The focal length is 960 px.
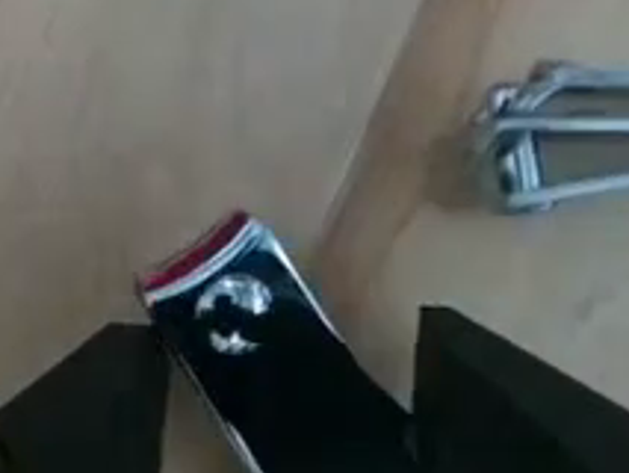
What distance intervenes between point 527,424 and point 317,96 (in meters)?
0.05

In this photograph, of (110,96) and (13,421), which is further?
(110,96)

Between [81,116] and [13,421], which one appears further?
[81,116]

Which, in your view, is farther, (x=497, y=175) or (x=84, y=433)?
(x=497, y=175)

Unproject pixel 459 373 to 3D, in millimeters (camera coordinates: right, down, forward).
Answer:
(13, 13, 94)

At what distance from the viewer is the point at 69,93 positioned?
105 mm

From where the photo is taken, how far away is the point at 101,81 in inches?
4.16

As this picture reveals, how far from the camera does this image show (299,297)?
0.354ft

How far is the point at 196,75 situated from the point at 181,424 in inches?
1.63

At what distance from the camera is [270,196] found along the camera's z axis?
0.362 feet

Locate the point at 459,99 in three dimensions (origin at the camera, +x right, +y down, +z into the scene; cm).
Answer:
(1.7, -1.6, 11.4)

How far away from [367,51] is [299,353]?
35 mm

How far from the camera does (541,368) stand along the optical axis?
3.64 inches

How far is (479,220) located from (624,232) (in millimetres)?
18

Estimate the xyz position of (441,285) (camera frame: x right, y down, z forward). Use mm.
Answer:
(14, 5, 115)

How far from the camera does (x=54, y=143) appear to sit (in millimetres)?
105

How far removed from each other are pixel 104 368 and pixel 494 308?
4.9 centimetres

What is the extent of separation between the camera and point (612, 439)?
78 millimetres

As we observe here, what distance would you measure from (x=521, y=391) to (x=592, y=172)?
0.128ft

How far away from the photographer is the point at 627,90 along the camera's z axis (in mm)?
116

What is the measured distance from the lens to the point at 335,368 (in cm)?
10.9
